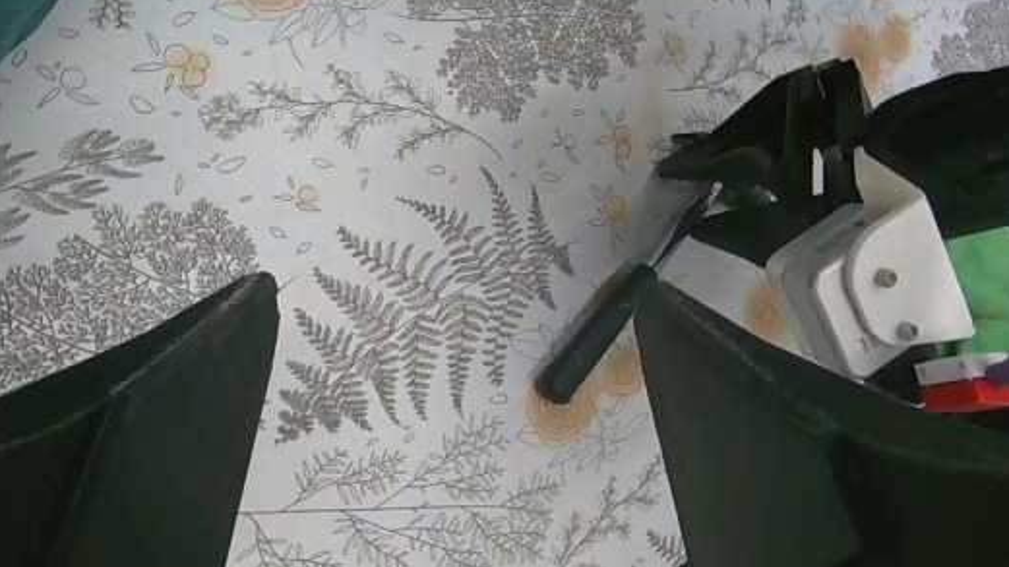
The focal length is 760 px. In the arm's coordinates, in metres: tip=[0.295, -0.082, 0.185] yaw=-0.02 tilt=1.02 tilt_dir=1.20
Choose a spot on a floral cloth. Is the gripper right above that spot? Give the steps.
Floral cloth: at (380, 60)
Where the gripper would land: (250, 265)
Gap right in the picture ≈ 0.052 m
Gap up in the picture ≈ 0.085 m
Picture right, in the arm's axes = (cos(yaw), sin(yaw)) = (cos(-0.02), sin(-0.02)) = (1.000, -0.020)
Picture up, in the arm's axes = (-sin(yaw), cos(yaw)) = (0.020, 1.000)
Move = gap right × picture right + gap up × picture up = 0.052 × (1.000, -0.020) + 0.085 × (0.020, 1.000) = (0.054, 0.084) m
New position = tip + move = (0.295, -0.082) + (0.054, 0.084) = (0.349, 0.002) m
Distance to move = √(0.054² + 0.084²) = 0.100 m
Lined up (within 0.02 m)? 0.100 ≥ 0.02, so no
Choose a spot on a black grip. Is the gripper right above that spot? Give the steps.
Black grip: at (574, 364)
Where the gripper would land: (250, 265)
Gap right in the picture ≈ 0.150 m
Gap up in the picture ≈ -0.049 m
Picture right, in the arm's axes = (cos(yaw), sin(yaw)) = (cos(-0.02), sin(-0.02)) = (1.000, -0.020)
Picture up, in the arm's axes = (-sin(yaw), cos(yaw)) = (0.020, 1.000)
Move = gap right × picture right + gap up × picture up = 0.150 × (1.000, -0.020) + (-0.049) × (0.020, 1.000) = (0.149, -0.052) m
New position = tip + move = (0.295, -0.082) + (0.149, -0.052) = (0.444, -0.134) m
Distance to move = √(0.149² + (-0.052)²) = 0.158 m
Lined up (within 0.02 m)? 0.158 ≥ 0.02, so no
